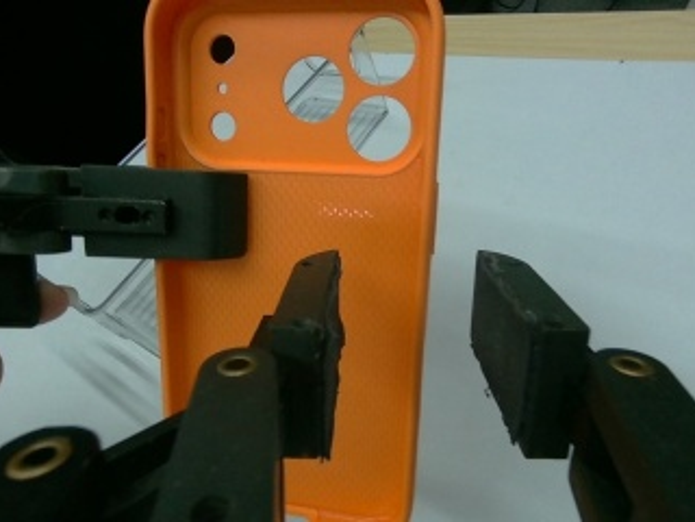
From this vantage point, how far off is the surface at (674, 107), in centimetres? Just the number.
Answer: 27.7
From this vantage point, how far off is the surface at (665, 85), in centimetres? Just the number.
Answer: 29.0
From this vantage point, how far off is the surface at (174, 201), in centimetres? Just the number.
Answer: 11.9
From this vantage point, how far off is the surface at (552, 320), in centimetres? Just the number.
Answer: 6.4
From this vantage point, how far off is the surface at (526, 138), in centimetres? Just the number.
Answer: 30.6
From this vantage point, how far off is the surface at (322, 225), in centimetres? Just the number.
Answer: 12.9
